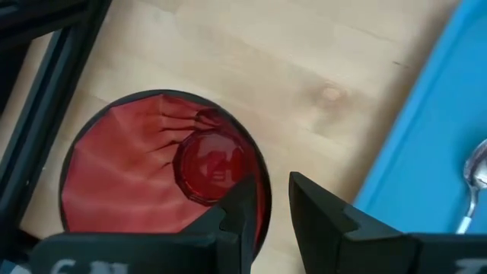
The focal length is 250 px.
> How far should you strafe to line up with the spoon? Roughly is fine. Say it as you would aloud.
one hundred eighty millimetres right
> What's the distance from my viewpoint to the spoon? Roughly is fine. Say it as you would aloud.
two hundred three millimetres
